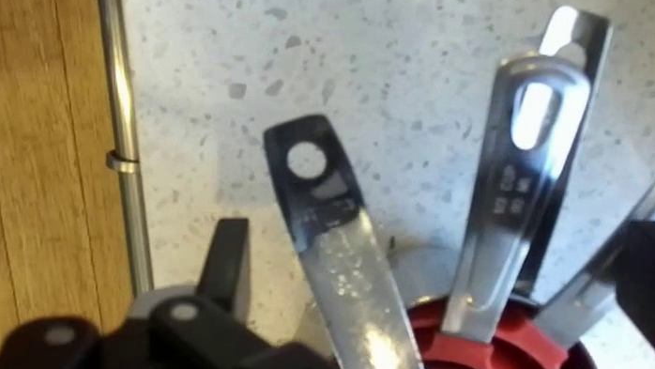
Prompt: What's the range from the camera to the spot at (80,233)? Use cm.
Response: The spot at (80,233) is at a depth of 117.4 centimeters.

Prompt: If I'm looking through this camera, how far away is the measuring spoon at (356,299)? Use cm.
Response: The camera sees the measuring spoon at (356,299) at a depth of 15.5 centimeters.

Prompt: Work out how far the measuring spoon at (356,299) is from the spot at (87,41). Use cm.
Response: The real-world distance between the measuring spoon at (356,299) and the spot at (87,41) is approximately 104.6 centimeters.

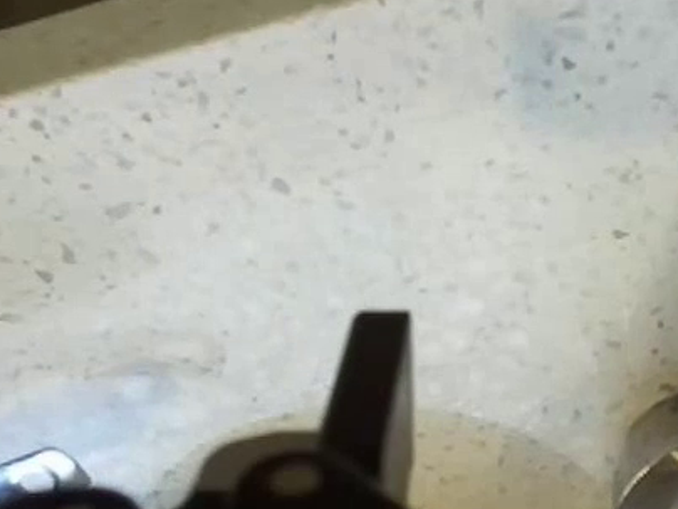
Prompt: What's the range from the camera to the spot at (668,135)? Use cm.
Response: The spot at (668,135) is at a depth of 26.0 centimeters.

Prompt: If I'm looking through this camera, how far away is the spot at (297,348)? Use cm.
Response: The camera sees the spot at (297,348) at a depth of 30.8 centimeters.

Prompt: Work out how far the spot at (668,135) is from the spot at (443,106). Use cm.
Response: The real-world distance between the spot at (668,135) and the spot at (443,106) is approximately 4.9 centimeters.

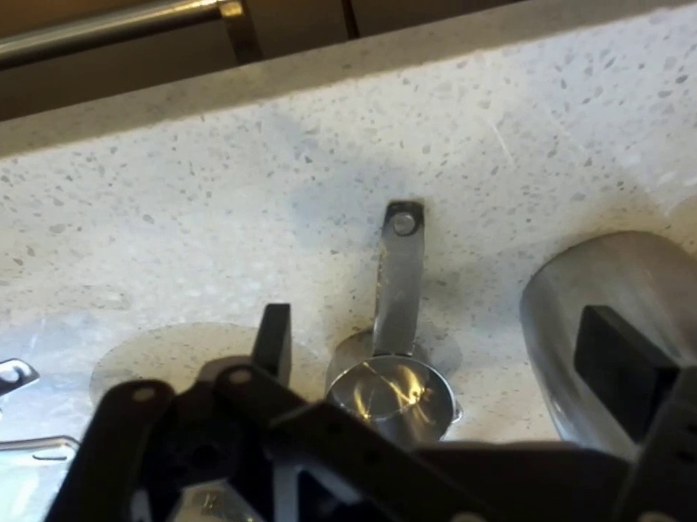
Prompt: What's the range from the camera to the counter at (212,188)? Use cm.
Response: The counter at (212,188) is at a depth of 20.5 centimeters.

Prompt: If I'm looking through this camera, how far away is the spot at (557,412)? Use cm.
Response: The camera sees the spot at (557,412) at a depth of 22.3 centimeters.

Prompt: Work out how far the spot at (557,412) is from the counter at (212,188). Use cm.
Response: The real-world distance between the spot at (557,412) and the counter at (212,188) is approximately 16.7 centimeters.

